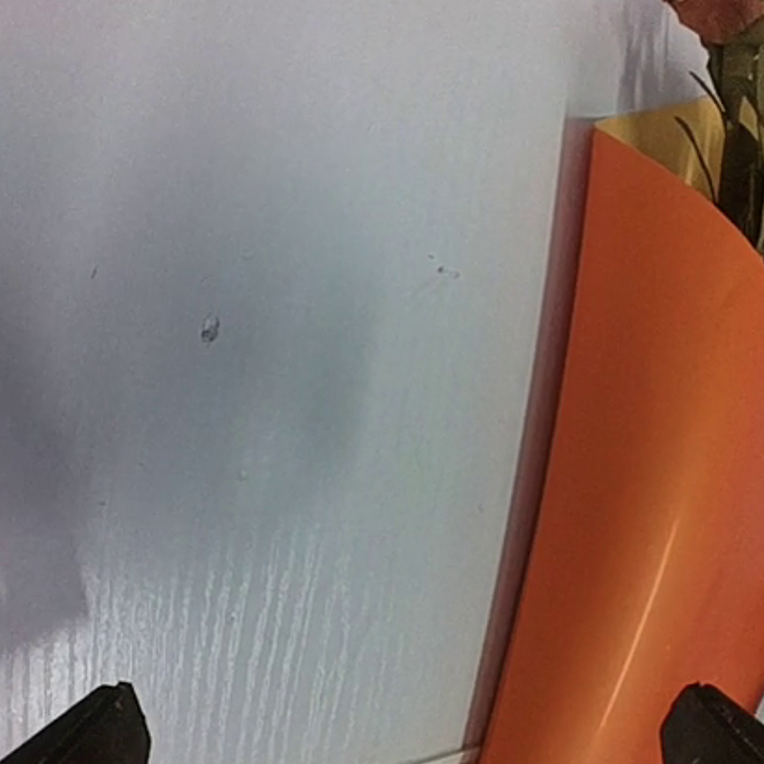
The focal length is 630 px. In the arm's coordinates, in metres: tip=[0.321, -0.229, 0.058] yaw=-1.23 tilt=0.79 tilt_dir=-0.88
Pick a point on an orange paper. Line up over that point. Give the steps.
Orange paper: at (684, 510)
Spot straight below the gripper: (244, 603)
Gap right in the picture ~ 0.112 m
Gap up in the picture ~ 0.005 m
Picture right, in the arm's axes = (cos(yaw), sin(yaw)) = (cos(-1.23), sin(-1.23)) = (0.334, -0.942)
Picture up, in the arm's axes = (-sin(yaw), cos(yaw)) = (0.942, 0.334)
Move = gap right * picture right + gap up * picture up = 0.112 * (0.334, -0.942) + 0.005 * (0.942, 0.334) = (0.042, -0.104) m
New position = tip + move = (0.321, -0.229) + (0.042, -0.104) = (0.363, -0.333) m
Length of the move = sqrt(0.042**2 + (-0.104)**2) = 0.112 m
Lined up before the move (within 0.02 m)? 0.112 >= 0.02, so no
